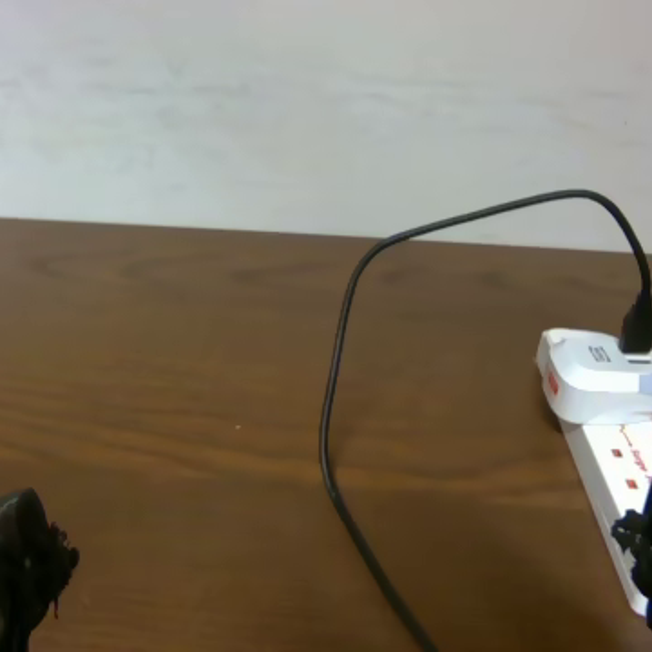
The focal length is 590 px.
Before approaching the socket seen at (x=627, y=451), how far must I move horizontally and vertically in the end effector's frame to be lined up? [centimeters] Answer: right 15.7, then down 12.1
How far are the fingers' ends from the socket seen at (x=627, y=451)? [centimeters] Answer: 27.1
